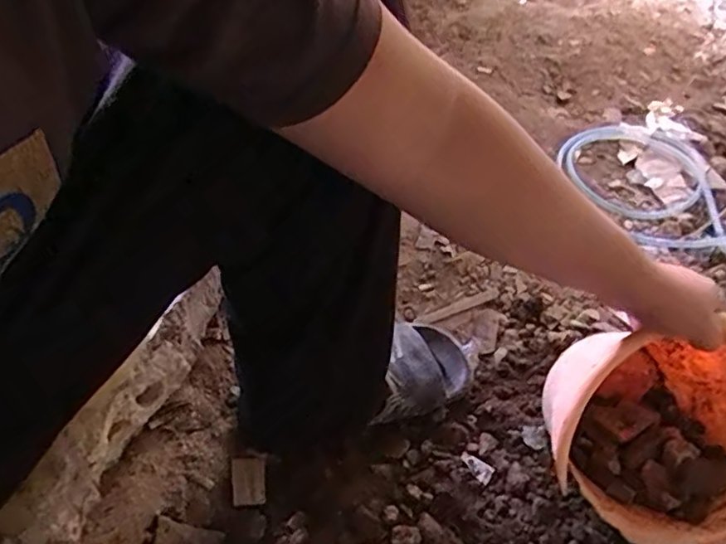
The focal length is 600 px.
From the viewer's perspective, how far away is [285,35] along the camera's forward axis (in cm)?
30.9

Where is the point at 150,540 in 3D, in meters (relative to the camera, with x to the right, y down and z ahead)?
(-0.226, 0.285, 0.643)

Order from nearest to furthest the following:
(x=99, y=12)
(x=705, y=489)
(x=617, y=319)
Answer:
(x=99, y=12) < (x=705, y=489) < (x=617, y=319)

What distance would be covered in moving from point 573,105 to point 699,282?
72.9 cm

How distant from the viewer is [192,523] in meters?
0.664

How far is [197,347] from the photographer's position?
0.743 metres

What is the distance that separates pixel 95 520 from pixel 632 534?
1.790 feet

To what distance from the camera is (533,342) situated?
2.741 ft

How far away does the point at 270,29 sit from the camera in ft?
0.997

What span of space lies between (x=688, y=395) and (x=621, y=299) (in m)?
0.274

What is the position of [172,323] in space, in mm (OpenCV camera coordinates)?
(-212, 58, 674)

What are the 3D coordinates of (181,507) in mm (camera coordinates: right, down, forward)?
(-203, 264, 676)

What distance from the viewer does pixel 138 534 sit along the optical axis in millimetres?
646

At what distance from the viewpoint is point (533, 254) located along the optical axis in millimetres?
467

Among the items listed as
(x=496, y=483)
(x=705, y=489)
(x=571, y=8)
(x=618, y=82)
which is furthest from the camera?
(x=571, y=8)

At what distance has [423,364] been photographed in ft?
2.451

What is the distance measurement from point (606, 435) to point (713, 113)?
2.776 feet

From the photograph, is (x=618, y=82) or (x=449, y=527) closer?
(x=449, y=527)

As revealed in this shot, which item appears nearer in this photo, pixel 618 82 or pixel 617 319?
pixel 617 319

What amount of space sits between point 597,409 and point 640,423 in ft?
0.157

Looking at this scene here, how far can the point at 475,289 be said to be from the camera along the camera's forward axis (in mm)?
869

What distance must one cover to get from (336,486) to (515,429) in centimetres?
23.0

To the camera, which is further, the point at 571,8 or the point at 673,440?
the point at 571,8
